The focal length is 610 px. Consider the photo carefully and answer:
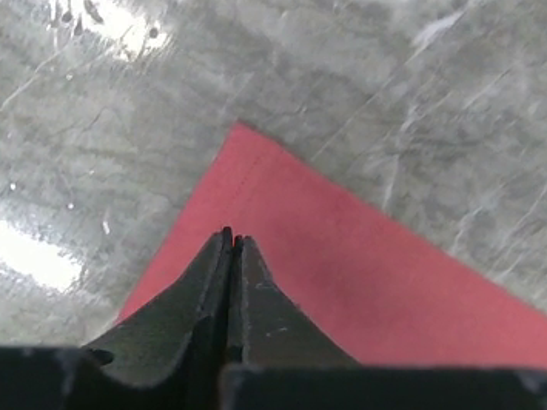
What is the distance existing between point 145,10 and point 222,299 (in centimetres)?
13.4

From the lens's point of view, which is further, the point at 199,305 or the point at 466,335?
the point at 466,335

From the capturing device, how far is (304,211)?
228mm

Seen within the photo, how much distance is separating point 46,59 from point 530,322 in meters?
0.214

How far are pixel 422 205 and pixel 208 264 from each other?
0.134 metres

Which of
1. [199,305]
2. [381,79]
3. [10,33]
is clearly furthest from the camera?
[381,79]

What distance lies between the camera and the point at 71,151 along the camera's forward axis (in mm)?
210

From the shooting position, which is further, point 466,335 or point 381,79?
point 466,335

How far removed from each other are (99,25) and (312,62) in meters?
0.076

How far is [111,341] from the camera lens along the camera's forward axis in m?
0.082

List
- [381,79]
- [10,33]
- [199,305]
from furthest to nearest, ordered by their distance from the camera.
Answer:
[381,79]
[10,33]
[199,305]

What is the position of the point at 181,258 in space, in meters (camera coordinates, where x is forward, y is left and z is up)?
(0.225, 0.034, -0.020)

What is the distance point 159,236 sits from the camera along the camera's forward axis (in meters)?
0.222

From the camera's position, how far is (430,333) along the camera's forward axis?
246mm

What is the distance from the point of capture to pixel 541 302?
0.823 ft

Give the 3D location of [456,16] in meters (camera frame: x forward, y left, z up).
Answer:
(0.220, -0.068, 0.070)

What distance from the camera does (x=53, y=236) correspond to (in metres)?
0.216

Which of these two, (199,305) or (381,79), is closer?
(199,305)

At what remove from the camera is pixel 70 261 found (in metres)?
0.219

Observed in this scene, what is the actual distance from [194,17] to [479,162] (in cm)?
12.1

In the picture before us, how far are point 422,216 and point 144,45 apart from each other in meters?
0.122

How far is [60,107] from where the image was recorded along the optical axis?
0.207 metres

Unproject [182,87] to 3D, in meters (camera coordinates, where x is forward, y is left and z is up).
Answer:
(0.211, 0.032, 0.042)
